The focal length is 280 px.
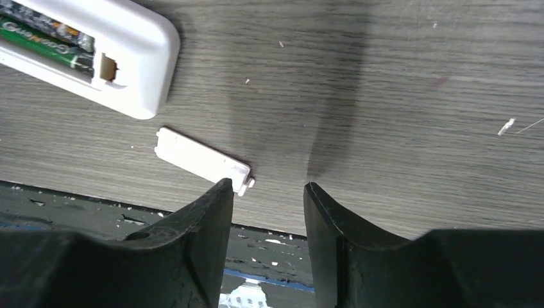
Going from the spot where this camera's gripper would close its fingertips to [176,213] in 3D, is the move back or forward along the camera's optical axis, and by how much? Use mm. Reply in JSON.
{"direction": "back", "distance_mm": 54}

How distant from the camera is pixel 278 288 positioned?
23.6cm

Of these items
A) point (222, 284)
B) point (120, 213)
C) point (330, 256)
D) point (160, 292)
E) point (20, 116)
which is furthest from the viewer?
point (222, 284)

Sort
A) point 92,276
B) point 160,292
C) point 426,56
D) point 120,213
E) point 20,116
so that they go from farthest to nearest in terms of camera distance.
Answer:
point 120,213 → point 20,116 → point 426,56 → point 160,292 → point 92,276

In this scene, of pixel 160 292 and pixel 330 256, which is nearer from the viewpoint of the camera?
pixel 160 292

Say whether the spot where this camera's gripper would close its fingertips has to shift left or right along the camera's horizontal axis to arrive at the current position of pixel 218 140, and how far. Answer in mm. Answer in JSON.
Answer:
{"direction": "left", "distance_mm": 27}

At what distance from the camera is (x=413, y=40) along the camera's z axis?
102 millimetres

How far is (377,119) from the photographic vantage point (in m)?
0.125

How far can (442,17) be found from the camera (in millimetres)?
96

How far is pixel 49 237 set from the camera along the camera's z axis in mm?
34

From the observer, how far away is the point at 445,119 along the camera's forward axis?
0.118m

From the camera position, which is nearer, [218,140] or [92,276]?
[92,276]

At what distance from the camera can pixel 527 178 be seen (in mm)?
126

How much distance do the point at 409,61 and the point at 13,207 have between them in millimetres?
347

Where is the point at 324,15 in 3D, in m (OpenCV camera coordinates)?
(0.019, -0.053, 0.104)

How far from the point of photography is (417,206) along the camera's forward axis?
0.150m

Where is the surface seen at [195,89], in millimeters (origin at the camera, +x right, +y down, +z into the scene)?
(-39, -32, 137)

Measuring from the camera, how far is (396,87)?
11.4 cm

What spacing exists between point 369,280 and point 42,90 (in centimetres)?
19.9

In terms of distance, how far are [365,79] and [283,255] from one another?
0.470ft

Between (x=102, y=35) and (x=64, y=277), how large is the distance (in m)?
0.105

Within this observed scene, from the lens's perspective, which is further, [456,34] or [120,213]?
[120,213]

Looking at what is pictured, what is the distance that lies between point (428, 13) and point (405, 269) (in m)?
0.092

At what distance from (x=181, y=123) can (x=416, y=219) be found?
0.468ft

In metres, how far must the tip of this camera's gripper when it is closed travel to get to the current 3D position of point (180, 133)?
0.058

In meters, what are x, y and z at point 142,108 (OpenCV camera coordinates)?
(-0.062, -0.022, 0.130)

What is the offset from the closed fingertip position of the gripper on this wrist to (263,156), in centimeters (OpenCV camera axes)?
(-0.2, -1.6, 0.4)
